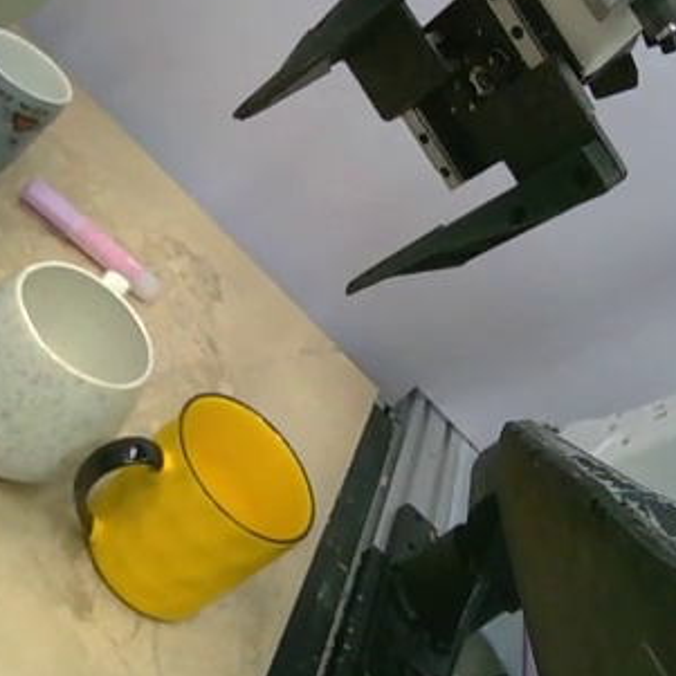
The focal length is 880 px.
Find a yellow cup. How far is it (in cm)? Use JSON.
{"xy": [205, 501], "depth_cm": 39.7}
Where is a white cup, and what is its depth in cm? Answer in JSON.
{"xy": [37, 369], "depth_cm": 38.3}
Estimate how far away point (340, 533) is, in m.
0.619
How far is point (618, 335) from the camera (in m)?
0.803
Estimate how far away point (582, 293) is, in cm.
79.9
